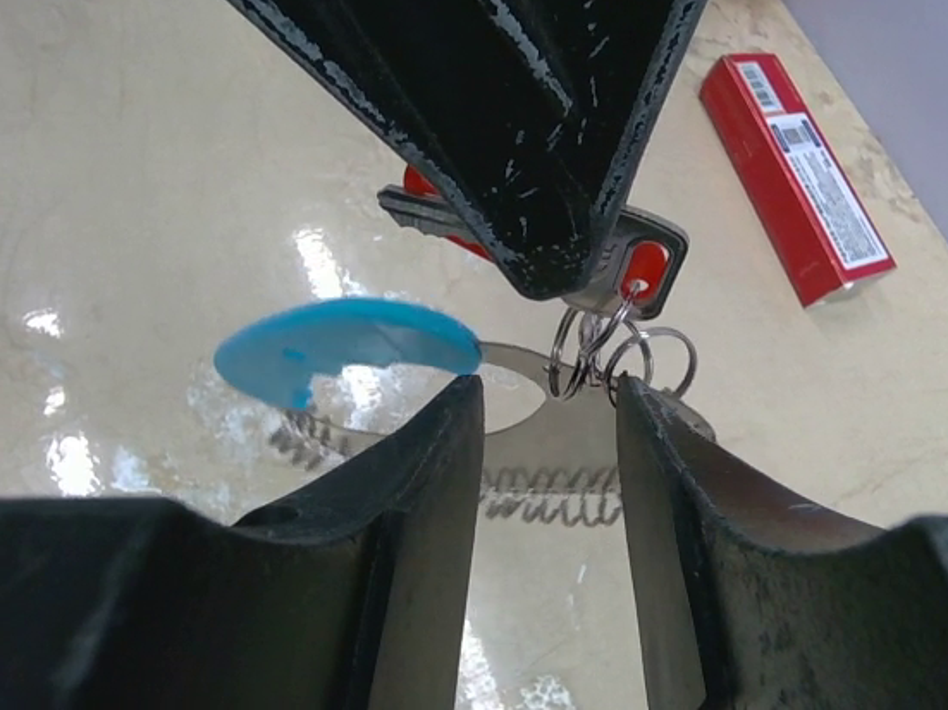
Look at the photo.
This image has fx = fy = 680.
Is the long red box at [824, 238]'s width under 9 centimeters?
yep

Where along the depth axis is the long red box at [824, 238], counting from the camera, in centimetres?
43.6 centimeters

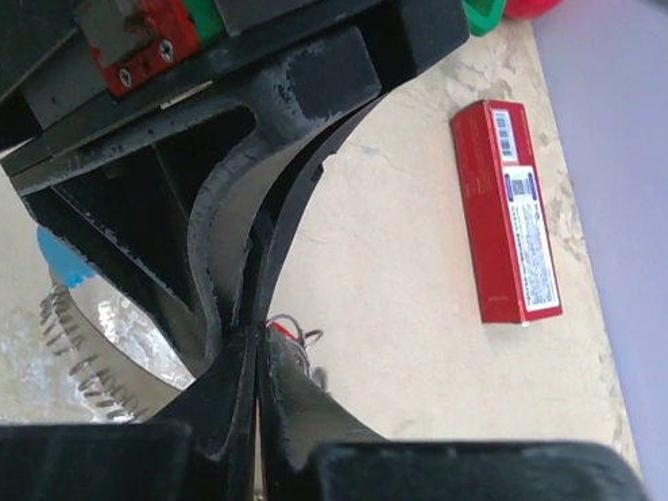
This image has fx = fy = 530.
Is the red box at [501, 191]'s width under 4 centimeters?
nope

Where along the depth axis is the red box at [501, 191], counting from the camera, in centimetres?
43.2 centimeters

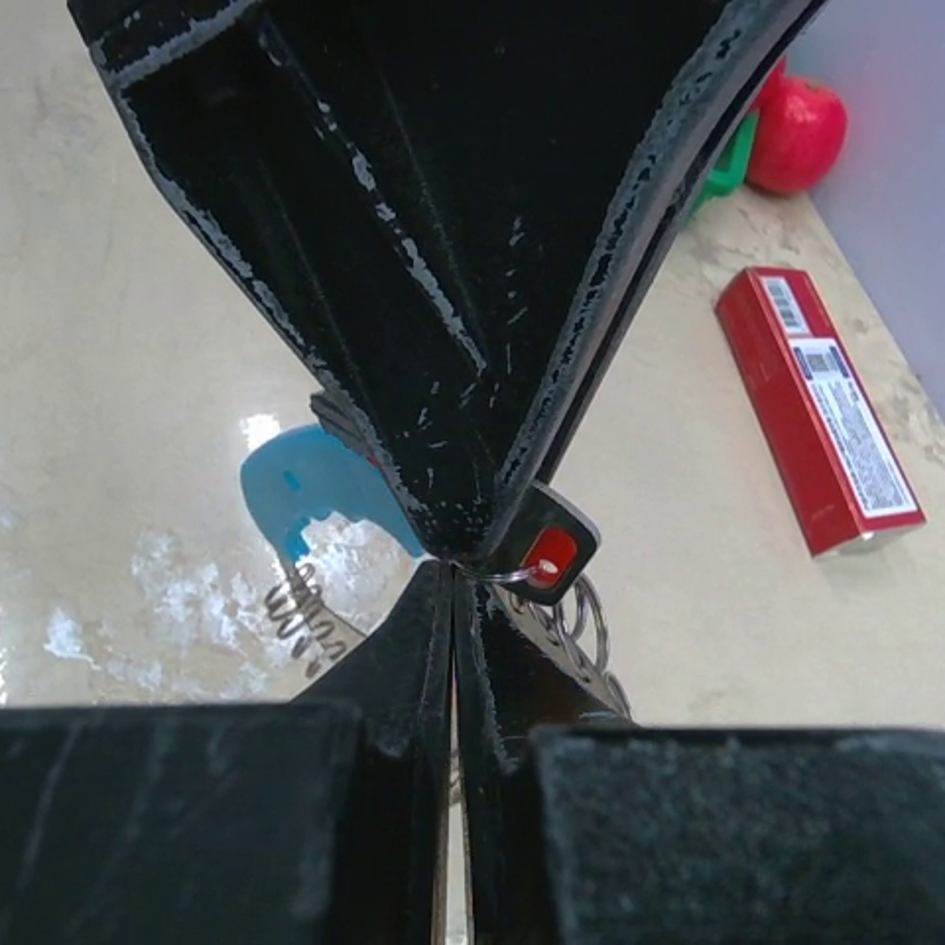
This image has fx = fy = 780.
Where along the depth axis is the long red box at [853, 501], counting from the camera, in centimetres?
43.3 centimeters

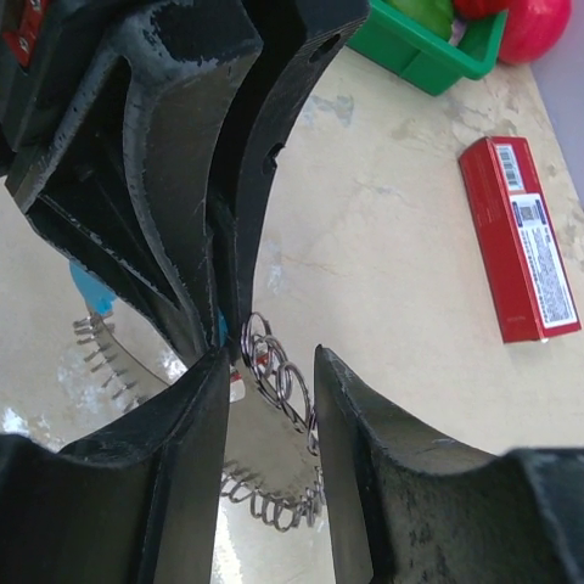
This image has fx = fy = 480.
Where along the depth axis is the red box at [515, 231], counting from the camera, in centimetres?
41.6 centimeters

